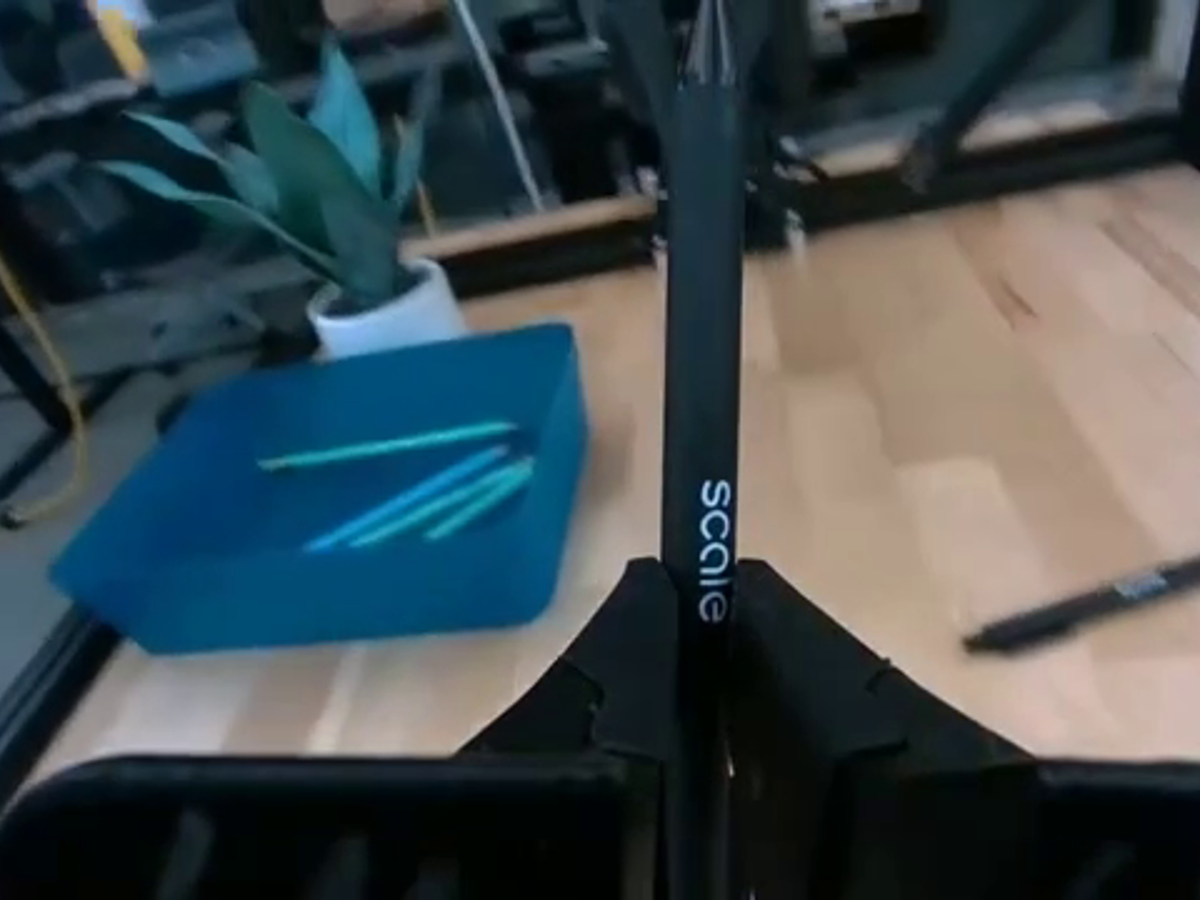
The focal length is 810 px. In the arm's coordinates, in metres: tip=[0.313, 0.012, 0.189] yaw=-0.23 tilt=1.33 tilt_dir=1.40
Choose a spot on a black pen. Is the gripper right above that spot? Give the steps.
Black pen: pixel (1048, 623)
Going straight down, the gripper lands at: (699, 599)
Error right in the picture ≈ 0.118 m
Error up in the picture ≈ 0.147 m, after correcting for the viewing angle (in raw pixels, the point is below the landing spot)
Picture right, in the arm's axes = (cos(yaw), sin(yaw)) = (cos(-0.23), sin(-0.23)) = (0.974, -0.228)
Picture up, in the arm's axes = (-sin(yaw), cos(yaw)) = (0.228, 0.974)
Move = error right × picture right + error up × picture up = 0.118 × (0.974, -0.228) + 0.147 × (0.228, 0.974) = (0.148, 0.116) m
Target = tip + move = (0.313, 0.012) + (0.148, 0.116) = (0.461, 0.128) m
Distance to move = √(0.148² + 0.116²) = 0.188 m
Lined up (within 0.02 m)? 0.188 ≥ 0.02, so no
